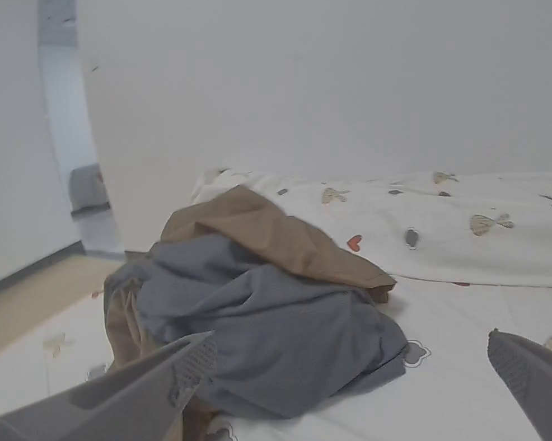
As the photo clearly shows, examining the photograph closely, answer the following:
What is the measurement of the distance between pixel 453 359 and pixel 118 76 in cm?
186.3

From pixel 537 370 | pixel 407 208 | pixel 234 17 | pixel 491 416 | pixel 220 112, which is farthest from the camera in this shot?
pixel 220 112

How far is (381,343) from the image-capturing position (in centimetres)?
33.7

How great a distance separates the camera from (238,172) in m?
1.135

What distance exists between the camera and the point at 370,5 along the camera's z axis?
75.9 centimetres

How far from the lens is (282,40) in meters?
0.949

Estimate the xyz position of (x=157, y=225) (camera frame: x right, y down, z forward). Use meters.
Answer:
(-0.684, 0.033, 1.679)

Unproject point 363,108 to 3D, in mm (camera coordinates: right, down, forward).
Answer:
(283, -375, 898)

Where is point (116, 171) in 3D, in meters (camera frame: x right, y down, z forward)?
(-0.987, -0.278, 1.718)

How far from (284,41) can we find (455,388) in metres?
1.098

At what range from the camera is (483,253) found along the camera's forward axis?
1.384 ft

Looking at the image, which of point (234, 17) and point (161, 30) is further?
point (161, 30)

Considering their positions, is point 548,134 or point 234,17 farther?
point 234,17

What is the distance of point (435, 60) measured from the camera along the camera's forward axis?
0.730m

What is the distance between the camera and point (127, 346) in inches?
12.26

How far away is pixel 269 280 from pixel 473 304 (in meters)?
0.320

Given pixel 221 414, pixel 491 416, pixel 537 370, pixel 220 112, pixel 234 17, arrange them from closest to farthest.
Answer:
pixel 537 370 → pixel 491 416 → pixel 221 414 → pixel 234 17 → pixel 220 112

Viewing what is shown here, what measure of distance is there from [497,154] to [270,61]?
2.859 feet

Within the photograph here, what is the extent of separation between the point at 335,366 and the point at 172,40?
56.42 inches

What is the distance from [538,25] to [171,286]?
1.120 metres

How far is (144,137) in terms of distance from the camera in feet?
4.879

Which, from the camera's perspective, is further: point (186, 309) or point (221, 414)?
point (221, 414)

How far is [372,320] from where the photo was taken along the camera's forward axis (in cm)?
34.9
